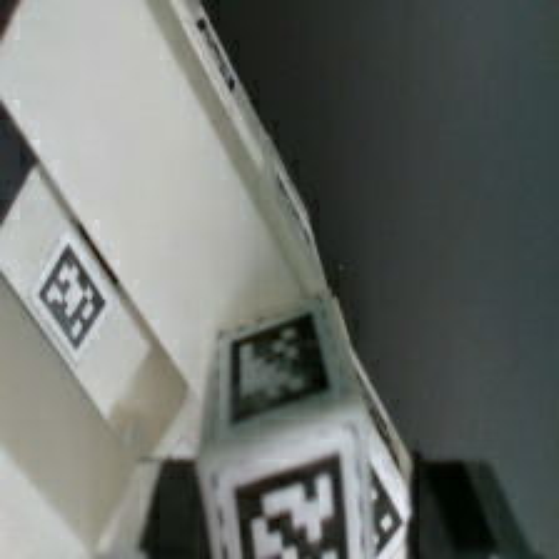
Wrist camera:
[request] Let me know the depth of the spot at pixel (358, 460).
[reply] 7.1 cm
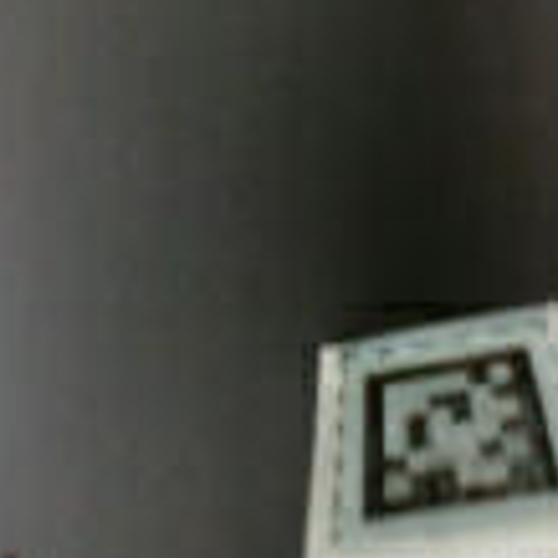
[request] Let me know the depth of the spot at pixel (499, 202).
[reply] 10.0 cm
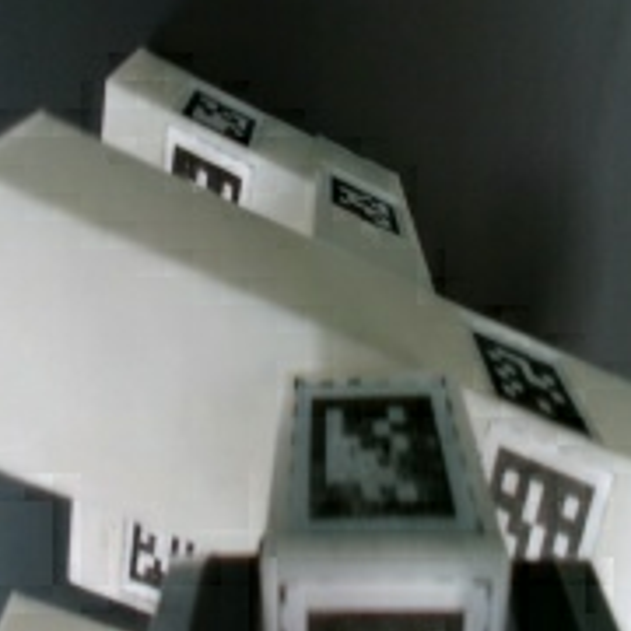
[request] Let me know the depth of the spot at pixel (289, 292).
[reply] 10.7 cm
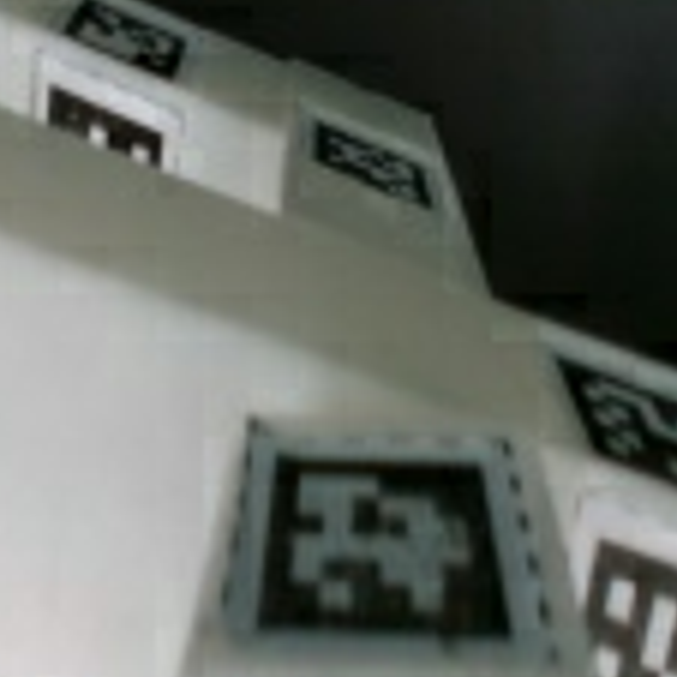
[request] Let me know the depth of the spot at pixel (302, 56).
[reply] 19.4 cm
